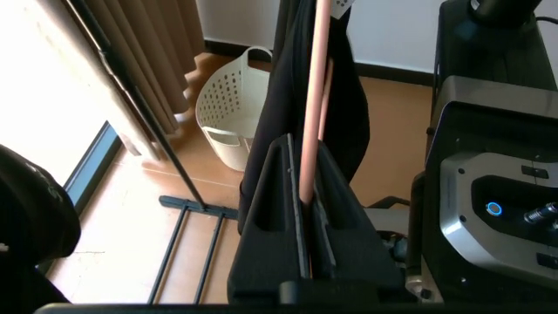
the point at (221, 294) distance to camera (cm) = 107.5
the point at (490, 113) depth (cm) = 37.3
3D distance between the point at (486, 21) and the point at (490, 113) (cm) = 17.9
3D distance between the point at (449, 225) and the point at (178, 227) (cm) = 111.4
